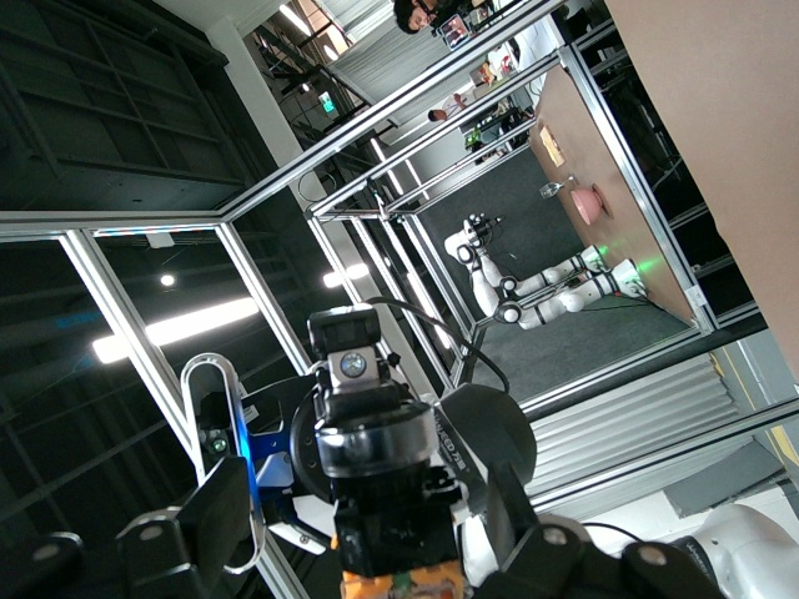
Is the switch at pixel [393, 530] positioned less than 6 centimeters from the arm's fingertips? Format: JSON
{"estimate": true}
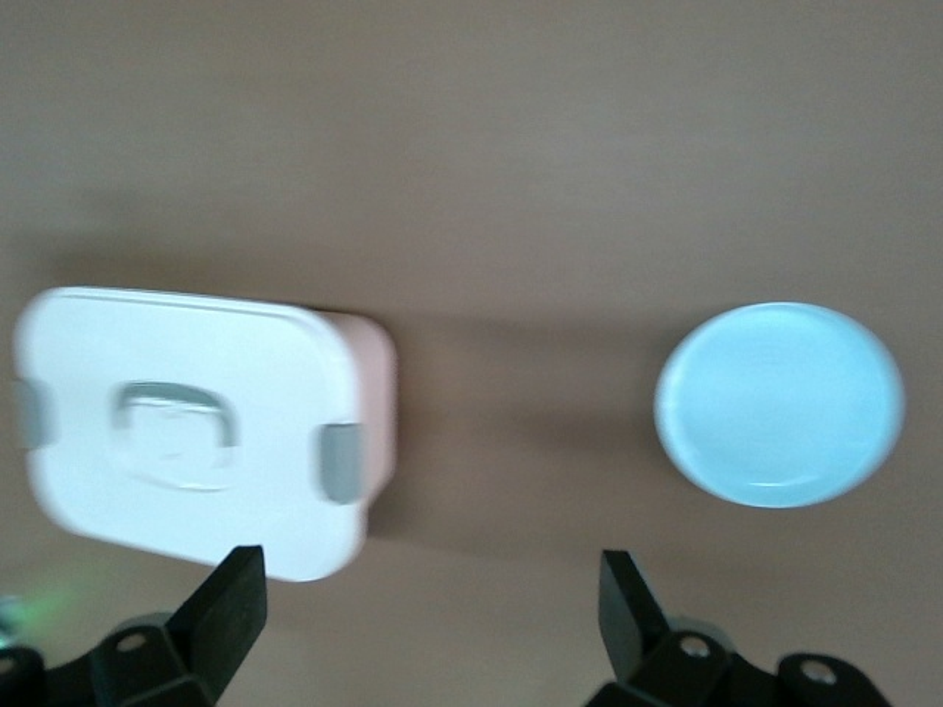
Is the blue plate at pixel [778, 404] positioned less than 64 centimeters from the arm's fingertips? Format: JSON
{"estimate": true}
